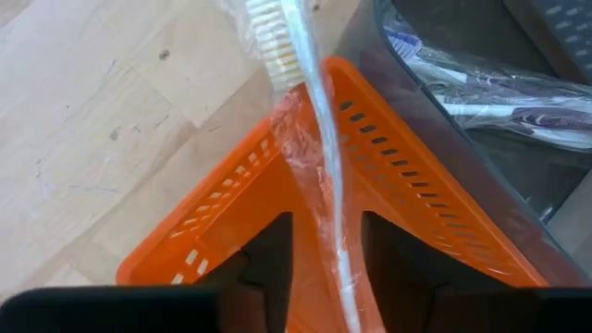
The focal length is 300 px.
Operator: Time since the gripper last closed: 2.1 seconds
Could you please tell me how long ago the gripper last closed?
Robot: 2.1 seconds ago
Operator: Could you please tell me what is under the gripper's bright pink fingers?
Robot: The gripper's fingers are actually black, and an orange plastic container is beneath them.
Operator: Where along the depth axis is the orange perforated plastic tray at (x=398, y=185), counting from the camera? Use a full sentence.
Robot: The orange perforated plastic tray at (x=398, y=185) has a depth from the camera of 14.4 centimetres.
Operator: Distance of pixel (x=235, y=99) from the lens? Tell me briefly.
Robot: The depth of pixel (x=235, y=99) is 15.6 centimetres.
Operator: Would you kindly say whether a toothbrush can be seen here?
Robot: Yes, a toothbrush can be seen.
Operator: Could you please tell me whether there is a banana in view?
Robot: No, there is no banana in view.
